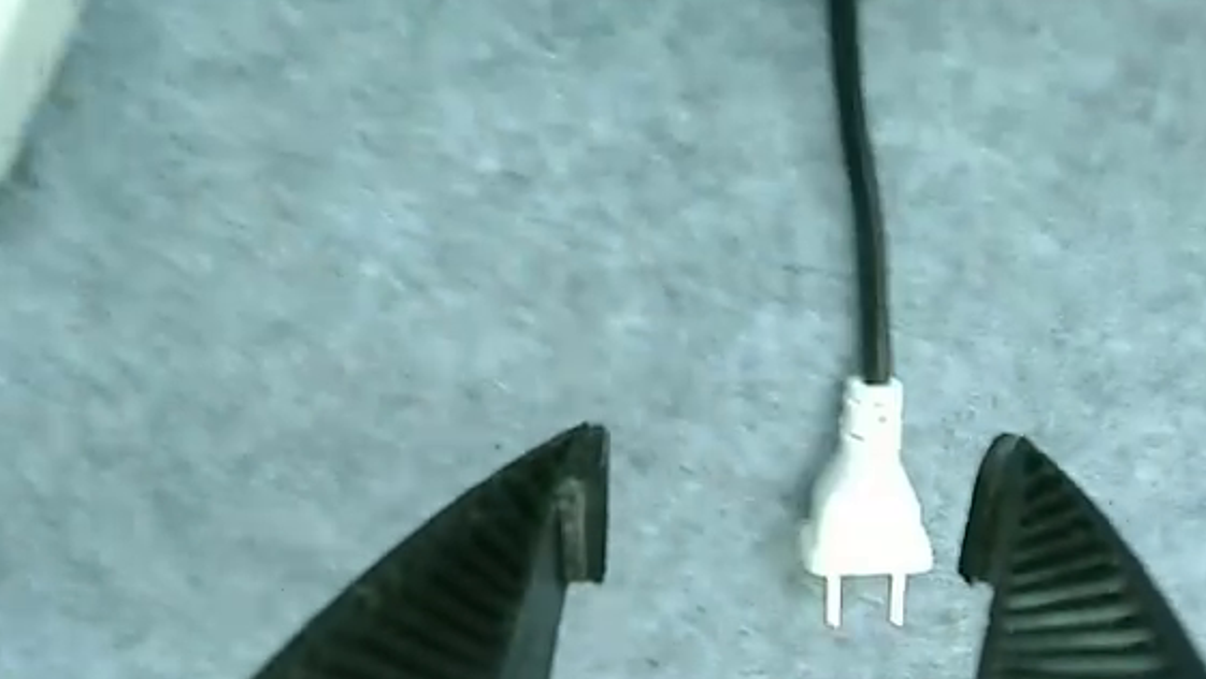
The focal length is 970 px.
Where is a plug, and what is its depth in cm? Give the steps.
Location: (865, 527)
Edge pixels: (811, 513), (915, 494)
Span in pixels = √((915 - 811)² + (513 - 494)²) = 106 px
Actual span ≈ 2.1 cm
Depth = focal length · actual span / span in pixels = 970 · 2.1 / 106 = 19.2 cm
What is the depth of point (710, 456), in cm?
19.1
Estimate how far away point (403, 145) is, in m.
0.17
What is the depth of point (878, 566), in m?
0.19
